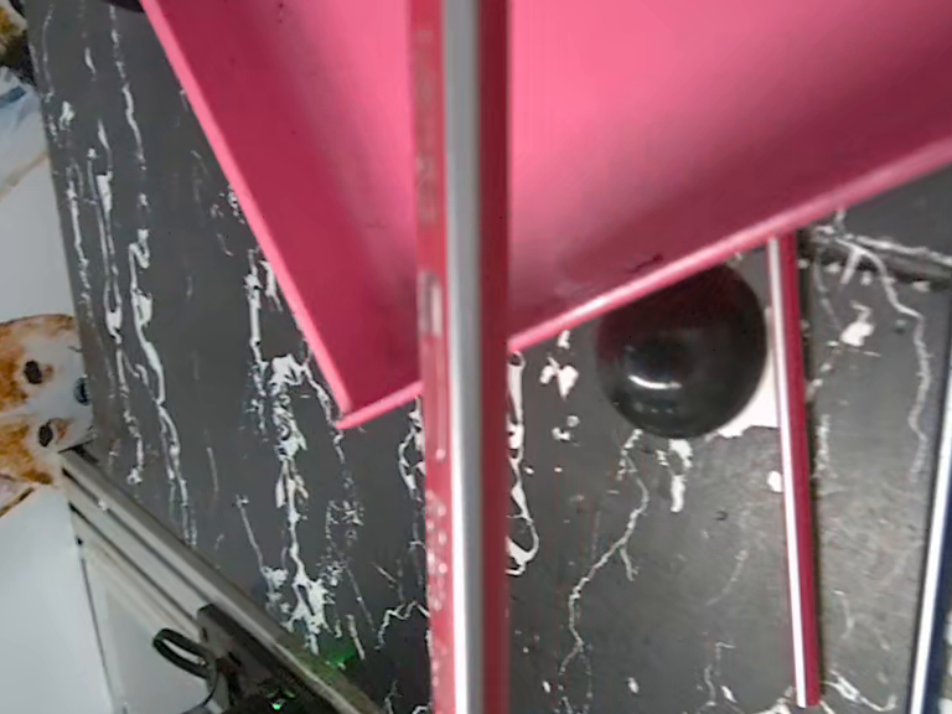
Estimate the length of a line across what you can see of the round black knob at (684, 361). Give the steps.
Actual size: about 2.9 cm
Opposite edges: (606, 394), (765, 327)
Size in the image = sqrt((765 - 606)^2 + (394 - 327)^2) = 173 px
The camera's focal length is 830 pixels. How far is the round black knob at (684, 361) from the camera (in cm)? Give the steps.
Depth = focal length * actual size / size in the image = 830 * 2.9 / 173 = 13.9 cm
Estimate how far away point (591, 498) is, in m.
0.279
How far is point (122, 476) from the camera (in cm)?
57.8
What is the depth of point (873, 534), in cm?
21.4
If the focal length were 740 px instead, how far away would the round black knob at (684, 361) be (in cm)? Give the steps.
Depth = focal length * actual size / size in the image = 740 * 2.9 / 173 = 12.4 cm
